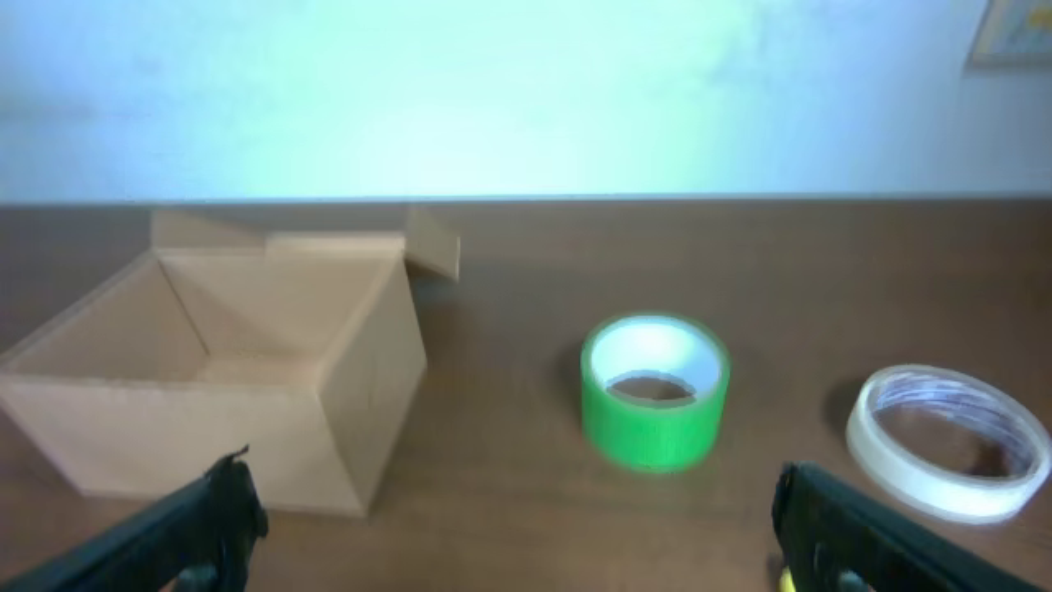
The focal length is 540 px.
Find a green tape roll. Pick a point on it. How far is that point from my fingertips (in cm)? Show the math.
Where the fingertips would meet: at (520, 489), depth ~ 9.5 cm
Green tape roll: at (655, 434), depth ~ 30.4 cm
Forward = object depth - fingertip depth = 30.4 - 9.5 = 20.9 cm
Right of the fingertips ~ 7.7 cm
Down from the fingertips ~ 4.6 cm
Distance = sqrt(forward**2 + right**2 + down**2) = sqrt(20.9**2 + 7.7**2 + 4.6**2) = 22.7 cm
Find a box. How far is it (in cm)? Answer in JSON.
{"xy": [242, 344], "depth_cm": 43.3}
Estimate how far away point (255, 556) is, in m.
0.296
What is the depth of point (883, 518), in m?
0.071
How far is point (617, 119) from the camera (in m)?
0.585
